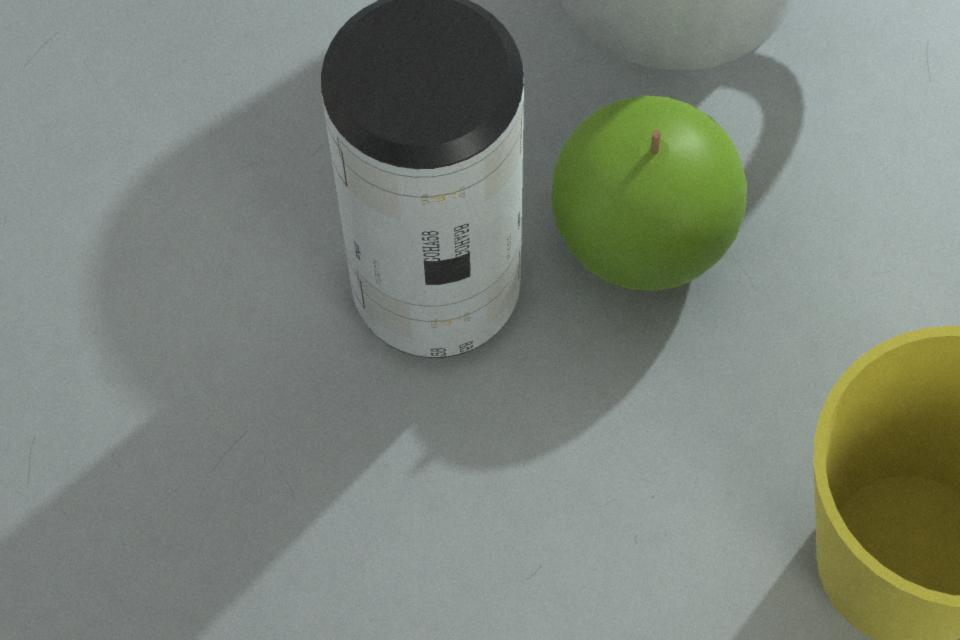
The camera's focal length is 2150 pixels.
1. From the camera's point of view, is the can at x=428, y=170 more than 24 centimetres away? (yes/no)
yes
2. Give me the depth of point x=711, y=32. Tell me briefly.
Roughly 69.1 centimetres from the viewpoint.
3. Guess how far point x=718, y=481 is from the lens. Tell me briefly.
The depth is 65.3 centimetres.
